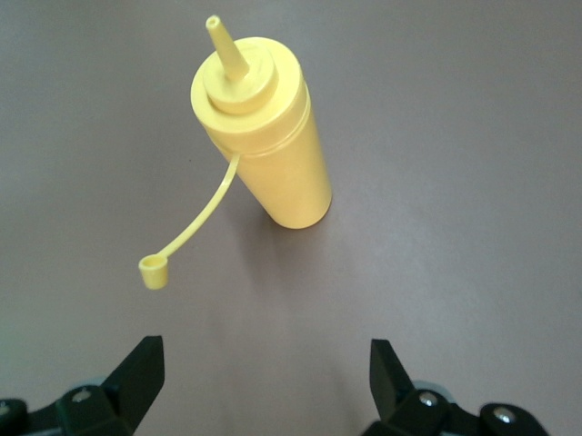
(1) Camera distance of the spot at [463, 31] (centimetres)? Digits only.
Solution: 35.9
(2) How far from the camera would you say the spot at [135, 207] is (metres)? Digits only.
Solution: 0.368
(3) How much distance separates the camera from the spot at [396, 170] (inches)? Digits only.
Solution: 12.8
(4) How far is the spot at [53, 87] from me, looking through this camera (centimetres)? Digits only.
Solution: 45.0
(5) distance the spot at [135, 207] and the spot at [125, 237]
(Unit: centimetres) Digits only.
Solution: 3.3
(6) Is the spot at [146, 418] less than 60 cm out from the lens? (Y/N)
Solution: Y
